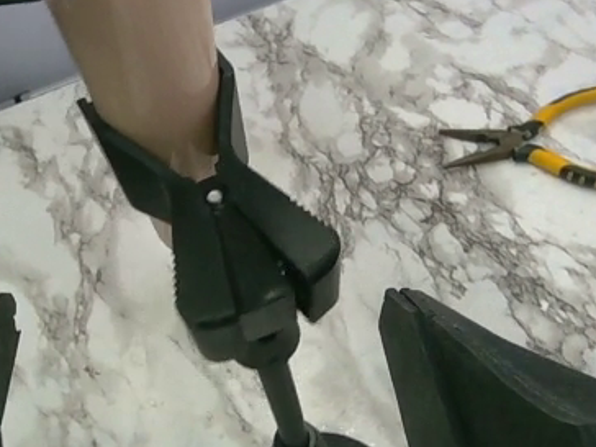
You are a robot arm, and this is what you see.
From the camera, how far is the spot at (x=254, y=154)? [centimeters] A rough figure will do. 60cm
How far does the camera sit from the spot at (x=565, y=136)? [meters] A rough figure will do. 0.57m
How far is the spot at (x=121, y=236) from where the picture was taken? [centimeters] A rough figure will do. 56cm
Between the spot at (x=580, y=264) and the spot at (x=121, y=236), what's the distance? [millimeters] 366mm
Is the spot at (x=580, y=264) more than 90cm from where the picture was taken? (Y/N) N
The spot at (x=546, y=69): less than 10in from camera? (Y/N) N
